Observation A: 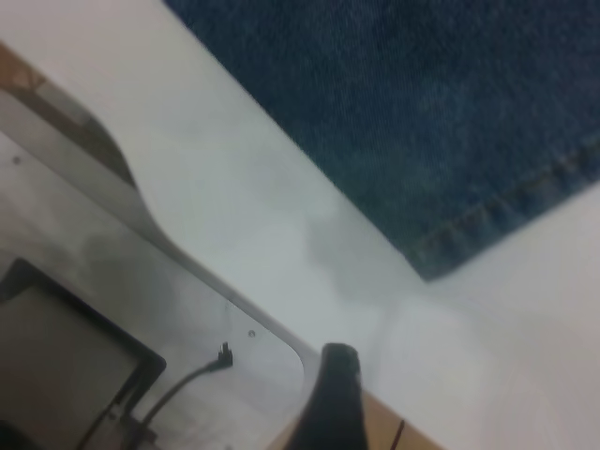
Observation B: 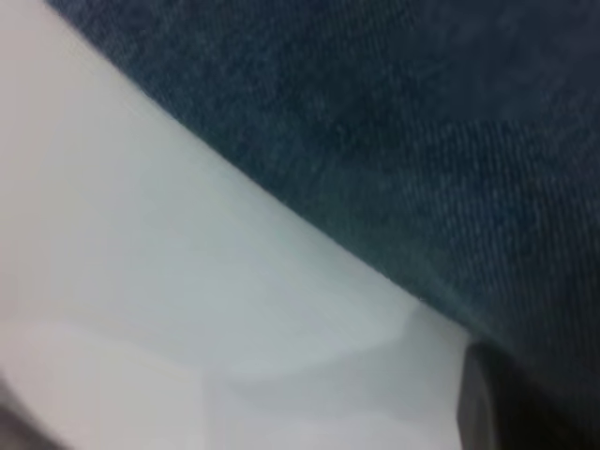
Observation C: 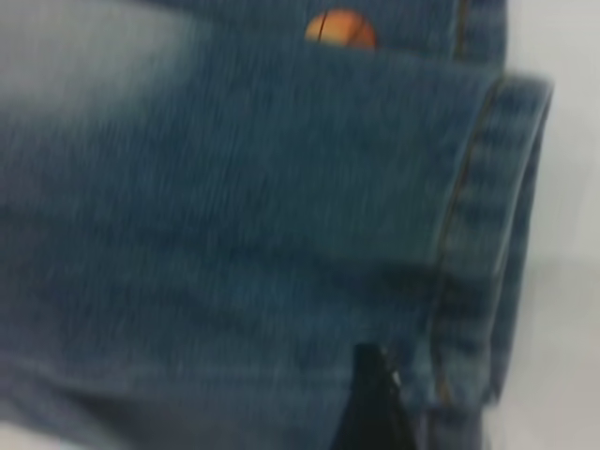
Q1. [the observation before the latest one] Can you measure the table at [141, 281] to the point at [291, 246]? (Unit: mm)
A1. 37 millimetres

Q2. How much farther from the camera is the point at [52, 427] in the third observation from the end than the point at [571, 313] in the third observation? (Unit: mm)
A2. 436 millimetres

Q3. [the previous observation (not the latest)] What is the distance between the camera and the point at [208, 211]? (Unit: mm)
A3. 128 millimetres

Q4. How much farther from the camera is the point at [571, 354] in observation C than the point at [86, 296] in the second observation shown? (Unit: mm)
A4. 63 millimetres

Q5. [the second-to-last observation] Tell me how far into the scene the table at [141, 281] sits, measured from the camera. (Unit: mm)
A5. 134 millimetres

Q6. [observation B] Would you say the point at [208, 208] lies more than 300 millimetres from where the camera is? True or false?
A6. false

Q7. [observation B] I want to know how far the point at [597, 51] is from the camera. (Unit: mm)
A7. 104 millimetres

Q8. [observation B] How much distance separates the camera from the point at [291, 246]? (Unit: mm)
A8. 128 millimetres

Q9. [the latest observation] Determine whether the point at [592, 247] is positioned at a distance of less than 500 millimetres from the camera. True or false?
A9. true

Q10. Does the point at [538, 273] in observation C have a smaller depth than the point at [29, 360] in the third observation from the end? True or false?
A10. true

